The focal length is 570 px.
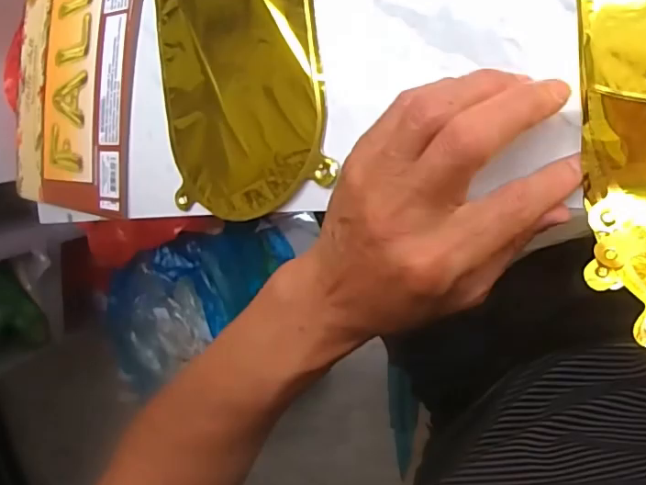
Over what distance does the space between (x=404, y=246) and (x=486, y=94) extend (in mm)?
69

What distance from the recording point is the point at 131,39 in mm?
366

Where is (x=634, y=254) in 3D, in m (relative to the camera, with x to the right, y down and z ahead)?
(0.138, 0.005, 0.224)

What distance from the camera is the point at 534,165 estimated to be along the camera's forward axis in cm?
25.3

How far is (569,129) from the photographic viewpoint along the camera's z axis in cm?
24.6

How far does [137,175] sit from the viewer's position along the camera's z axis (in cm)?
38.6

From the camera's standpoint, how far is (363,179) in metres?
0.242

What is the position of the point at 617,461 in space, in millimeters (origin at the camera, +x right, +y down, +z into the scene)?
(159, 126, 270)

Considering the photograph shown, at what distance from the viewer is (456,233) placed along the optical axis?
0.726 ft

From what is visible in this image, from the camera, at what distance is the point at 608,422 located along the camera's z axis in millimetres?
305

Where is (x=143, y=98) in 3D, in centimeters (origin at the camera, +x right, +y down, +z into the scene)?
(-13.1, -9.6, 37.3)

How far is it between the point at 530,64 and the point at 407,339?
336 mm

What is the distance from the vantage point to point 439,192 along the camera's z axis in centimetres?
21.5

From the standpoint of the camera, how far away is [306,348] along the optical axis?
0.970 feet
